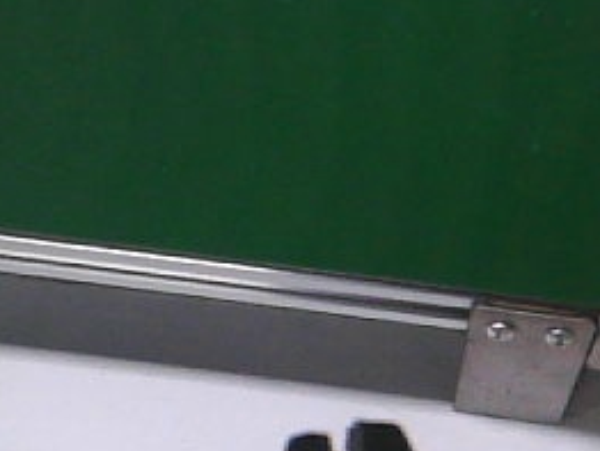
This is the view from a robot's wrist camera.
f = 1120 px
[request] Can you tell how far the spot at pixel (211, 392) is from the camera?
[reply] around 14.2 in
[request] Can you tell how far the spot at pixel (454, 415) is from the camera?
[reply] around 13.9 in
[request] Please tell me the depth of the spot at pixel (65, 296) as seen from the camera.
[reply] around 13.0 in
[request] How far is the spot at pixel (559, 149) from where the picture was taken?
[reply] around 12.6 in
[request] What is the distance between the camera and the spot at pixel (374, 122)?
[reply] around 12.9 in
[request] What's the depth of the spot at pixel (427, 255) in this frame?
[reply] around 12.0 in
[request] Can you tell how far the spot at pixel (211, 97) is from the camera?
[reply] around 13.2 in
